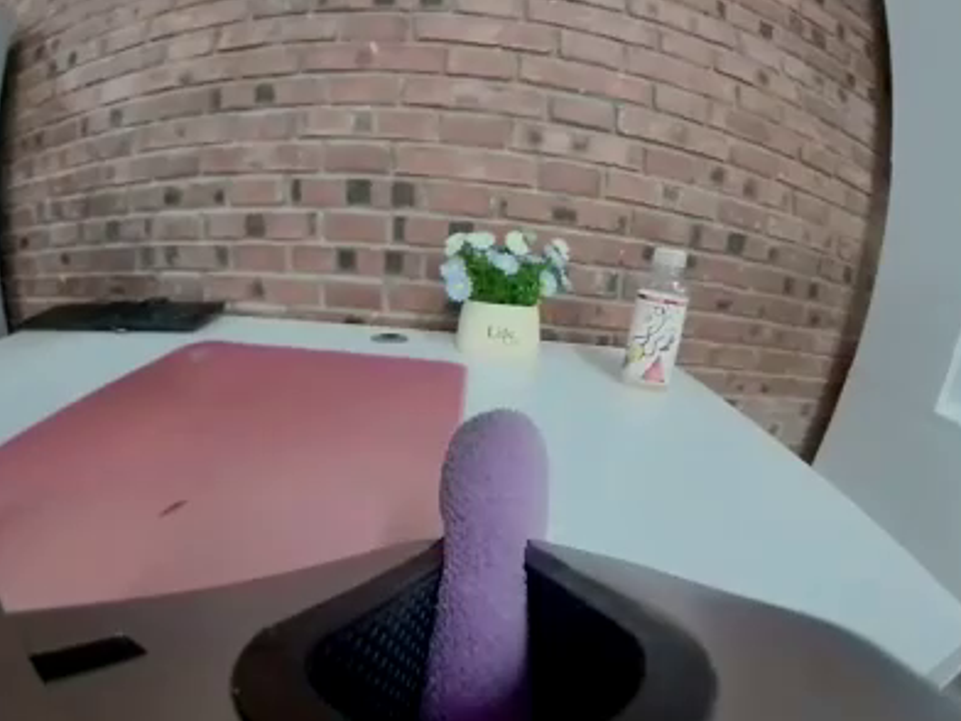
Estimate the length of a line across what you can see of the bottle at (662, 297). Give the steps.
Real size ~ 17.7 cm
Opposite edges: (645, 386), (672, 248)
Size in the image = sqrt((672 - 645)**2 + (386 - 248)**2) = 141 px
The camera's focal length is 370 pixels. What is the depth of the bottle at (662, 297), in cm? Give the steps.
Depth = focal length * real size / size in the image = 370 * 17.7 / 141 = 46.4 cm
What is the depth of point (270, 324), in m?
0.583
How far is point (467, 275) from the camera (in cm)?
47.2
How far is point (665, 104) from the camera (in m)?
0.557
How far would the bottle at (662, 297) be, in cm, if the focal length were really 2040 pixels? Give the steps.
Depth = focal length * real size / size in the image = 2040 * 17.7 / 141 = 256.1 cm
